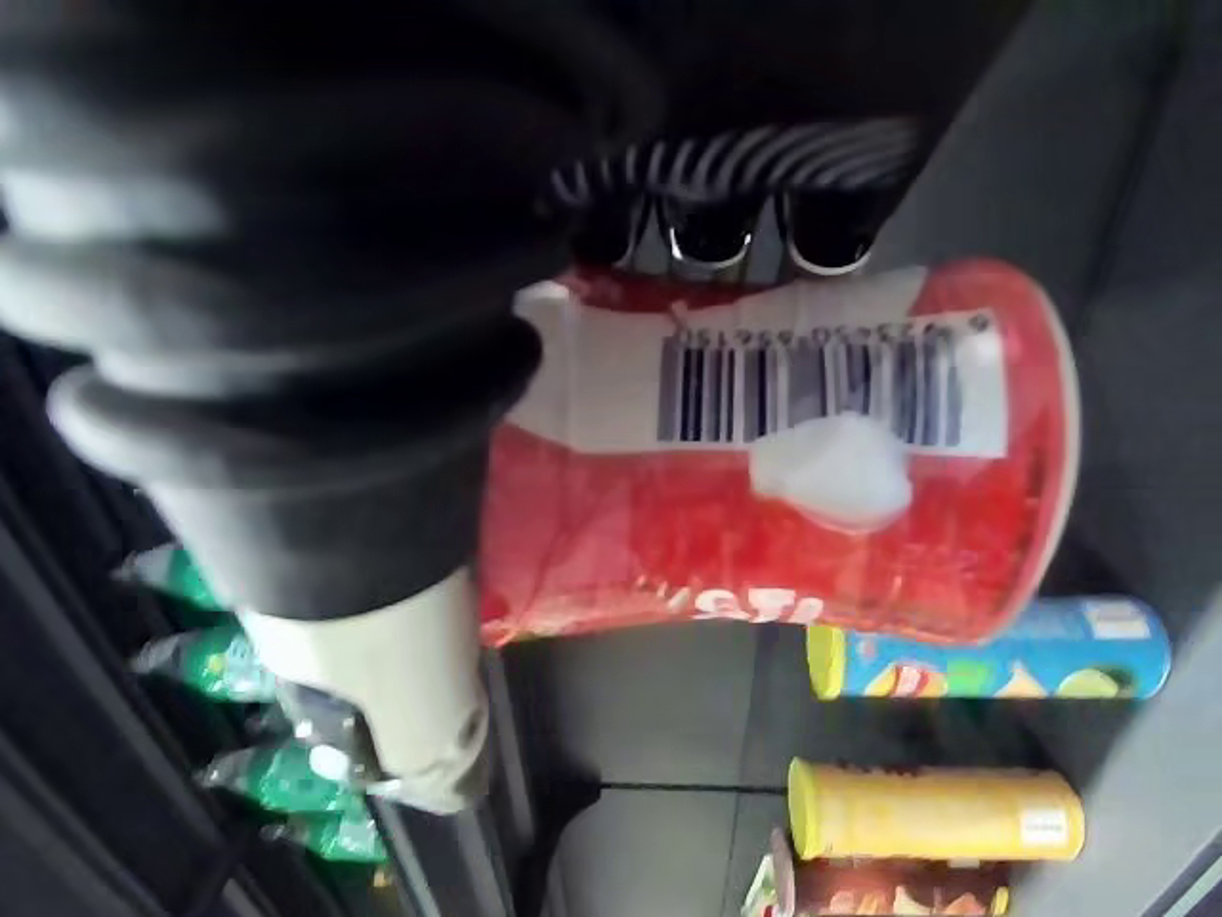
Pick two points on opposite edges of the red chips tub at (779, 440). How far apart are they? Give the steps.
Real size ≈ 5.3 cm
Endpoints: (779, 288), (780, 620)
Apparent size = √((780 − 779)² + (620 − 288)²) = 332 px
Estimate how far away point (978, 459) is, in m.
0.081
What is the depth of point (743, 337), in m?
0.089
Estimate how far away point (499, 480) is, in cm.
8.4
